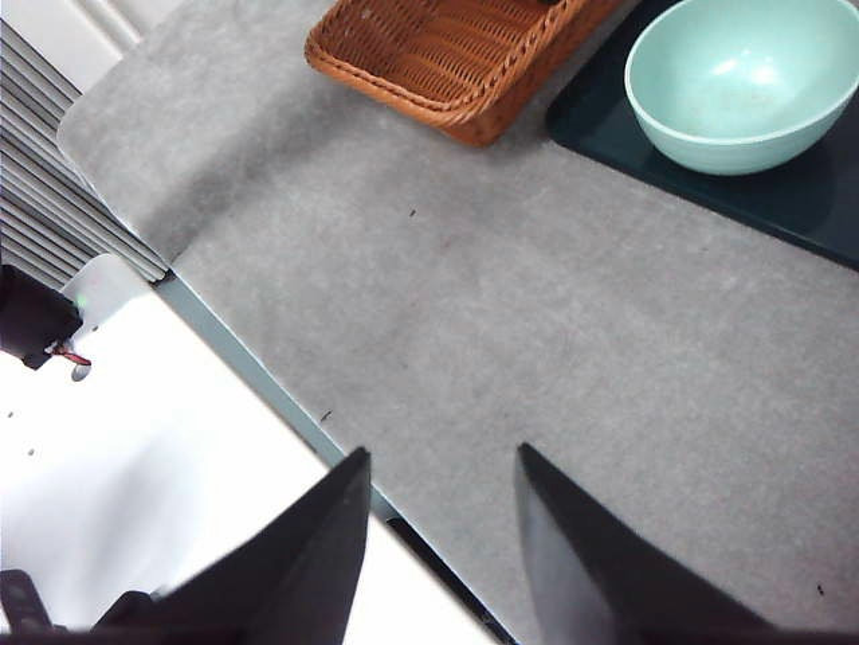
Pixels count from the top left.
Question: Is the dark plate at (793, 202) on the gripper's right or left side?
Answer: My answer: right.

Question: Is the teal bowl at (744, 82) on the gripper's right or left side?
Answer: My answer: right.

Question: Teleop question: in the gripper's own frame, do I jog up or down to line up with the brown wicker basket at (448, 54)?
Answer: You'd move up.

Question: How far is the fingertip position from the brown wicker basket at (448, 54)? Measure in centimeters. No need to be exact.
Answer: It measures 44 cm.

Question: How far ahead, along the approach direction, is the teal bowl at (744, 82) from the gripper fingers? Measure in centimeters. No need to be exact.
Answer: Still 30 cm.

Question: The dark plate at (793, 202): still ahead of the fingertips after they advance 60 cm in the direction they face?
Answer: No.

